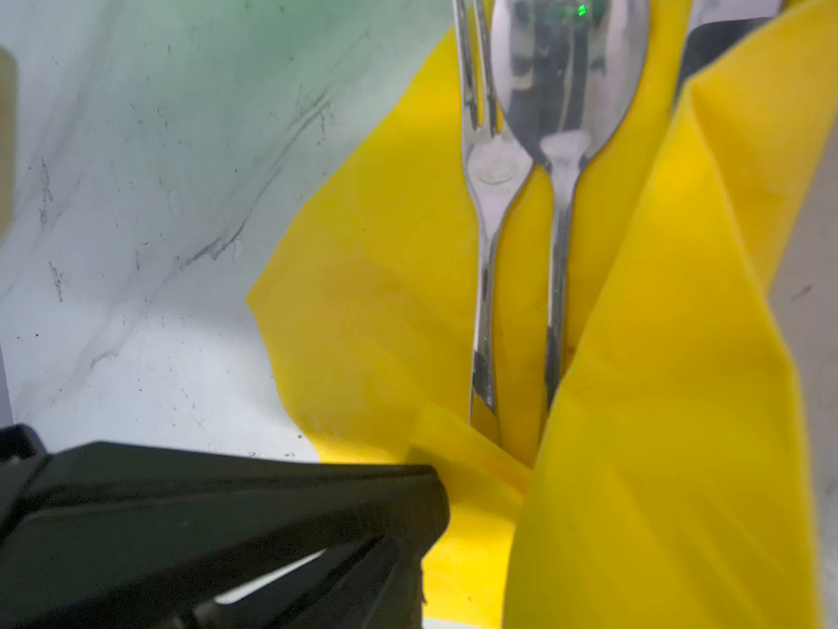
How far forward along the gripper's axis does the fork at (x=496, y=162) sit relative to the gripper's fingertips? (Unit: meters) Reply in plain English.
Counting only the direction the gripper points, the fork at (x=496, y=162) is ahead of the jaw tips by 0.058 meters.
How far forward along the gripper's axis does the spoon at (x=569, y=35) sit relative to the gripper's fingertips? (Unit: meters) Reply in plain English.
Counting only the direction the gripper points, the spoon at (x=569, y=35) is ahead of the jaw tips by 0.043 meters.
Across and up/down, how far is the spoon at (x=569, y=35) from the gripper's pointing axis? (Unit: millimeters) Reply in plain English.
In the tool frame, pointing the fingers straight at the spoon at (x=569, y=35) calls for a shift of 24 millimeters to the right and 102 millimeters up.
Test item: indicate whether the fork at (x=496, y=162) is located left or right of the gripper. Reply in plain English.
To line up with the fork at (x=496, y=162), the gripper must shift right.
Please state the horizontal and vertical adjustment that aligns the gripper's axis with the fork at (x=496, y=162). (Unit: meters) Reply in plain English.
In the gripper's own frame, pointing the fingers straight at the fork at (x=496, y=162) calls for a shift of 0.011 meters to the right and 0.078 meters up.
